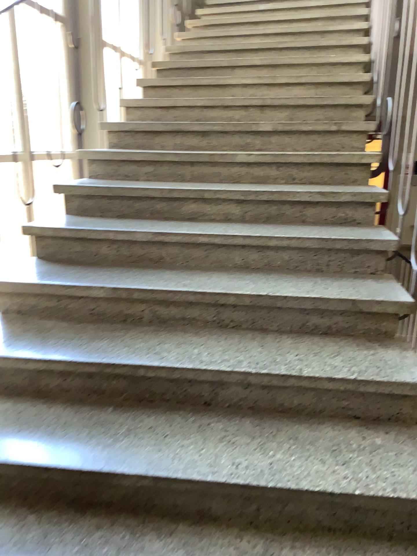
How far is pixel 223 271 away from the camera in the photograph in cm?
198

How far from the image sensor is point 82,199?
7.56ft

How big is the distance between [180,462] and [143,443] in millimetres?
139

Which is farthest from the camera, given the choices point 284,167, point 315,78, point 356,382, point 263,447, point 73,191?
point 315,78

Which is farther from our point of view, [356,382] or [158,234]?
[158,234]

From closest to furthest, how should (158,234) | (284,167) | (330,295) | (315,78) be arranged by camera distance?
1. (330,295)
2. (158,234)
3. (284,167)
4. (315,78)

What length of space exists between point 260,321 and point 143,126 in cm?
168

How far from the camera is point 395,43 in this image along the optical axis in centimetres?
210

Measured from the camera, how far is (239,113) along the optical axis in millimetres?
2881

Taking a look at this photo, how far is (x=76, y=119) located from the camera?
2.60 meters

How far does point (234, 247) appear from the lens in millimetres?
1975

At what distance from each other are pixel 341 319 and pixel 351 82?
1.92 metres

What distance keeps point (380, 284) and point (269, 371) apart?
0.64m

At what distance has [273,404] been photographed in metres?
1.48

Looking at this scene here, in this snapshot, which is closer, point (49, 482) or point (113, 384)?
point (49, 482)

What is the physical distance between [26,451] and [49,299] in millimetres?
651

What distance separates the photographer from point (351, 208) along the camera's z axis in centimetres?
215

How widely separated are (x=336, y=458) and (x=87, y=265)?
1294 millimetres

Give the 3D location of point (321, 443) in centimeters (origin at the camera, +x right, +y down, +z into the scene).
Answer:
(33, 50, 134)

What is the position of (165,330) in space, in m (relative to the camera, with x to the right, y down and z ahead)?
(-0.16, 0.22, 1.73)

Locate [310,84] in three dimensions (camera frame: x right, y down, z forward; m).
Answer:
(0.67, -1.22, 3.01)

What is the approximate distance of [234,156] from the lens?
2533mm

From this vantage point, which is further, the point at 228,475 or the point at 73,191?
the point at 73,191
